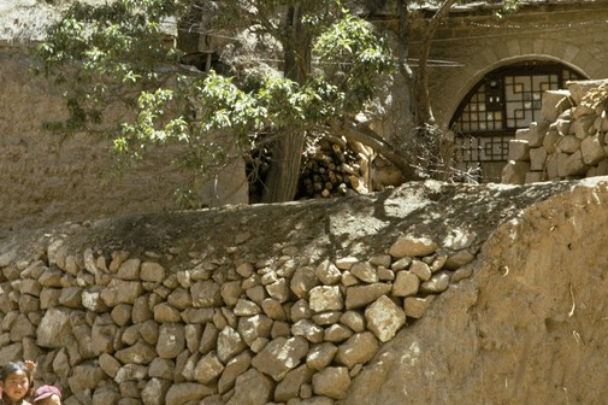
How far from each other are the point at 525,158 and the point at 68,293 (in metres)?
3.95

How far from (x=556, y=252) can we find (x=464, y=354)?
0.99m

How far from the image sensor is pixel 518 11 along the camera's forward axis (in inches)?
596

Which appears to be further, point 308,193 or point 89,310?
point 308,193

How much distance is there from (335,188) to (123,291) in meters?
4.66

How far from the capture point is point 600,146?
9390 mm

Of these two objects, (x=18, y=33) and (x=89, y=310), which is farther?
(x=18, y=33)

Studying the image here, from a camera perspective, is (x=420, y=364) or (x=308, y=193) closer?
(x=420, y=364)

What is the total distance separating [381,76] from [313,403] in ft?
11.3

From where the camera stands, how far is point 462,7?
14774mm

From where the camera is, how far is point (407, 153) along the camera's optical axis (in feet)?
35.1

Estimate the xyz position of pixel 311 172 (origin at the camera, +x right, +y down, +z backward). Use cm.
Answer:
(8, -33, -1335)

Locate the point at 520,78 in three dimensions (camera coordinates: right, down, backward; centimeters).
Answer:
(280, -160, -1568)

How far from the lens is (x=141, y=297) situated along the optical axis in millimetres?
9103

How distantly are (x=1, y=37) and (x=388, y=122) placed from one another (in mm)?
4514

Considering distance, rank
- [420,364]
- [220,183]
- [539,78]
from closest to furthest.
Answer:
[420,364] → [220,183] → [539,78]

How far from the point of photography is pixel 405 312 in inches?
333

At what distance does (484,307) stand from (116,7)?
162 inches

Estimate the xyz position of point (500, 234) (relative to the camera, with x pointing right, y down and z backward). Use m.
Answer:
(1.36, 0.22, -8.48)

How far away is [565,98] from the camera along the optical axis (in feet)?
32.6

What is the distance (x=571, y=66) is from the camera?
15.2 meters

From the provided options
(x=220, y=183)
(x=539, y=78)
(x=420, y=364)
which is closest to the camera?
(x=420, y=364)

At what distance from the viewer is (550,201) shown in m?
8.55
